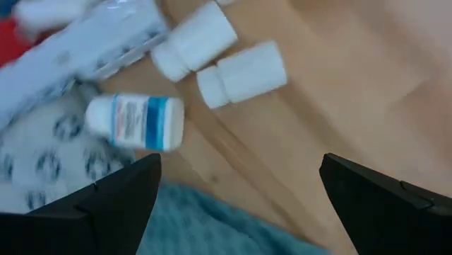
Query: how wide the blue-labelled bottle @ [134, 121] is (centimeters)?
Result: about 4.9 cm
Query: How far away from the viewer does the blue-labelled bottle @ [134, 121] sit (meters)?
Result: about 0.203 m
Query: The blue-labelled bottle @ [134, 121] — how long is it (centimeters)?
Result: about 9.3 cm
